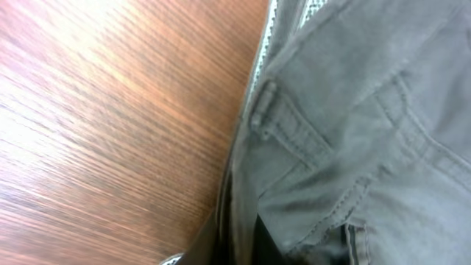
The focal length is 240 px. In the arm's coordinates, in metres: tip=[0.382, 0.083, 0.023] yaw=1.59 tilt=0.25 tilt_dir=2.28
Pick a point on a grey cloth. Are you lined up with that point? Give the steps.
Grey cloth: at (349, 168)
Going straight down, the gripper lands at: (221, 177)
Offset right in the picture ≈ 0.076 m
Offset up in the picture ≈ 0.000 m
Picture right, in the arm's axes = (cos(yaw), sin(yaw)) = (cos(1.59), sin(1.59)) = (-0.019, 1.000)
Picture up, in the arm's axes = (-sin(yaw), cos(yaw)) = (-1.000, -0.019)
Move = offset right * picture right + offset up * picture up = 0.076 * (-0.019, 1.000) + 0.000 * (-1.000, -0.019) = (-0.001, 0.076) m
New position = tip + move = (0.382, 0.083) + (-0.001, 0.076) = (0.381, 0.159) m
Length of the move = sqrt((-0.001)^2 + 0.076^2) = 0.076 m
Lined up (within 0.02 m)? 0.076 >= 0.02, so no
